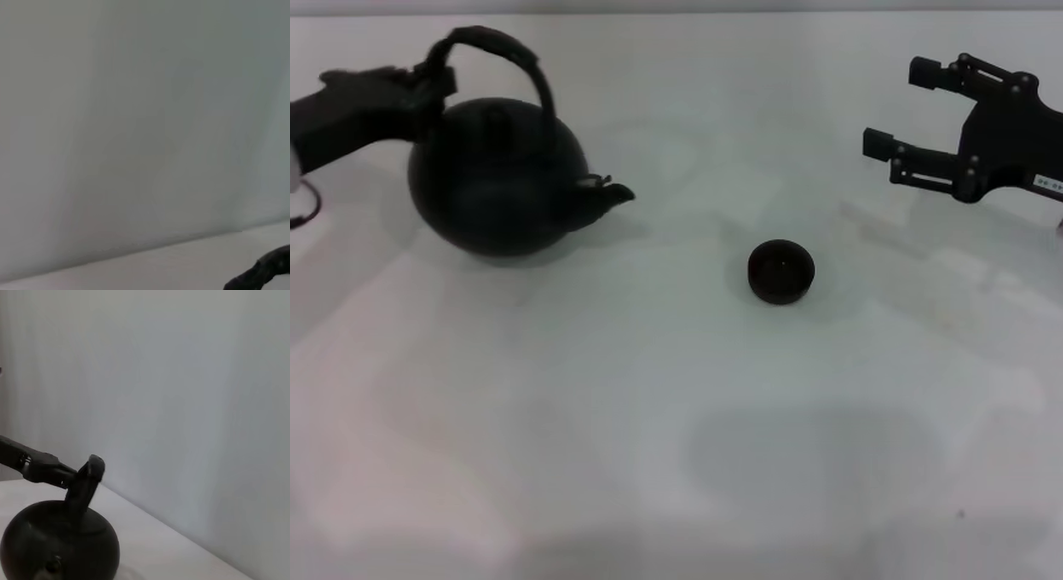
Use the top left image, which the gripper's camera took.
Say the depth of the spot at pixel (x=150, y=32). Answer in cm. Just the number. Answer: 34.8
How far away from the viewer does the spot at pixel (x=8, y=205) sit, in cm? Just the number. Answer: 34.3
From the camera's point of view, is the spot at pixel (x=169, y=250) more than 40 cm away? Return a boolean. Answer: true
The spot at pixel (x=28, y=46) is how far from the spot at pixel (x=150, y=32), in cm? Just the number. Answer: 11.6
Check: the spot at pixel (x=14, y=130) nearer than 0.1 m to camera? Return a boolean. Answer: false
